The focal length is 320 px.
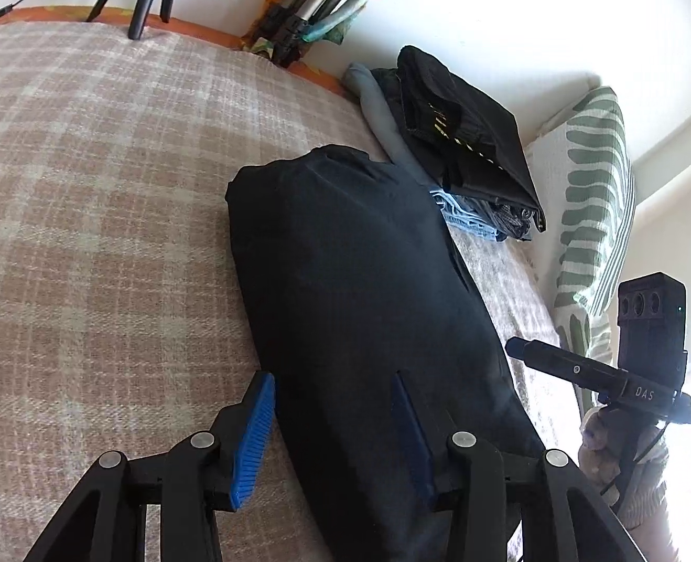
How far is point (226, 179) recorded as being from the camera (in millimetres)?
187

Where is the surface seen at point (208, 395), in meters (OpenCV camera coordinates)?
(-0.058, 0.048, 0.122)

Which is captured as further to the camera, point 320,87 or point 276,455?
point 320,87

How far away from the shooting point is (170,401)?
11.0cm

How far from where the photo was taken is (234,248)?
0.155 m

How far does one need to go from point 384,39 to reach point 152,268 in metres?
0.460

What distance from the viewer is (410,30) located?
0.371 meters

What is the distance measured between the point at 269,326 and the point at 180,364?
0.144ft

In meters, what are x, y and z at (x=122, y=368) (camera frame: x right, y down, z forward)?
(-0.090, 0.035, 0.104)

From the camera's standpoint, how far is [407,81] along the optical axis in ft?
1.038

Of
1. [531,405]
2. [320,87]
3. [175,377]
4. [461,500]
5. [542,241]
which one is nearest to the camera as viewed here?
[461,500]

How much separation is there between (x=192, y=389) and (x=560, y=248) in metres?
0.668

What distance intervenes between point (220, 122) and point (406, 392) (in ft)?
0.728

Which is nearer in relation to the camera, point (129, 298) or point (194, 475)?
point (194, 475)

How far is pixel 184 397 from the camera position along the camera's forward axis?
0.377 feet

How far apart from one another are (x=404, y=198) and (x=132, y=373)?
19.9 centimetres

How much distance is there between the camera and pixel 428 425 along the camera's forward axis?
3.17 inches

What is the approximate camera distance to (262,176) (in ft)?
0.525

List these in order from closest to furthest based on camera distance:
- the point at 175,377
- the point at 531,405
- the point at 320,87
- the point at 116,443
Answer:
1. the point at 116,443
2. the point at 175,377
3. the point at 531,405
4. the point at 320,87

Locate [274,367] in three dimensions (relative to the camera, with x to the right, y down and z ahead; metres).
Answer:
(-0.031, 0.038, 0.135)

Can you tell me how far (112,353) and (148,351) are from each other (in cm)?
1.6

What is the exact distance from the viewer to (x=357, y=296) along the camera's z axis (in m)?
0.154

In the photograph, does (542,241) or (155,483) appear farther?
(542,241)
